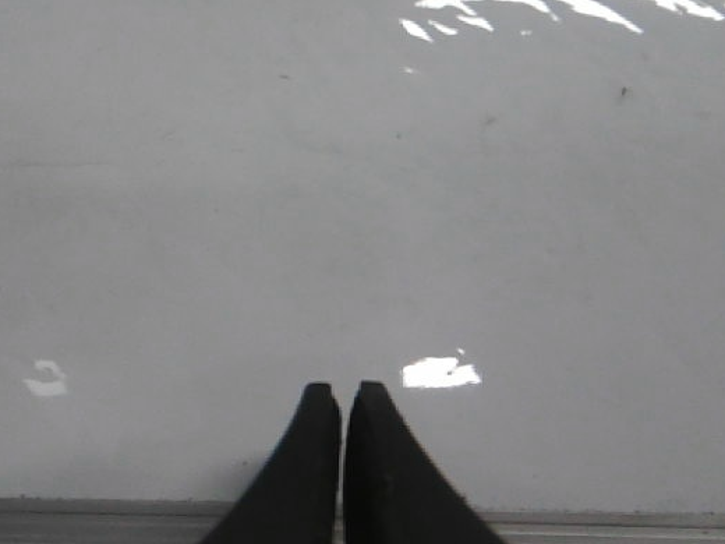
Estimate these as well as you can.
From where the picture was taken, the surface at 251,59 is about 165 mm away.
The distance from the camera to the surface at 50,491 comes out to 160 mm.
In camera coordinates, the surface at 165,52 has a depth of 165 mm.
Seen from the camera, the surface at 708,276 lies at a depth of 161 mm.
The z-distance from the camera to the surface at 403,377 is 161 mm.
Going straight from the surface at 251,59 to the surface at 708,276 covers 119 mm.
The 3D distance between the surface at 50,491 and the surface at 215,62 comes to 107 mm.
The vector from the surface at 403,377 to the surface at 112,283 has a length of 72 mm.
